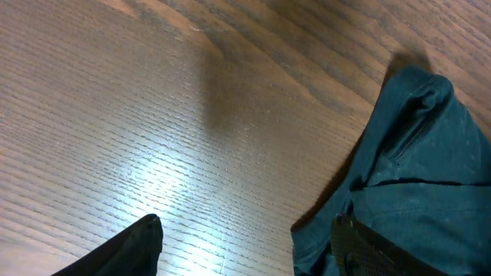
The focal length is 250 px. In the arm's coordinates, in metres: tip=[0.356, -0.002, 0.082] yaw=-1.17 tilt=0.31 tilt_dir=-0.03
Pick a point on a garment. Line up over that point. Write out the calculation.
Garment: at (413, 191)
Going straight down, the gripper lands at: (229, 162)
Offset right in the picture ≈ 0.152 m
Offset up in the picture ≈ -0.028 m
Picture right, in the arm's axes = (cos(yaw), sin(yaw)) = (cos(-1.17), sin(-1.17)) = (0.390, -0.921)
Picture up, in the arm's axes = (-sin(yaw), cos(yaw)) = (0.921, 0.390)
Move = offset right * picture right + offset up * picture up = 0.152 * (0.390, -0.921) + (-0.028) * (0.921, 0.390) = (0.033, -0.151) m
Target = tip + move = (0.356, -0.002) + (0.033, -0.151) = (0.389, -0.153) m
Distance to move = sqrt(0.033^2 + (-0.151)^2) = 0.155 m
Lined up before moving (within 0.02 m)? 0.155 >= 0.02, so no
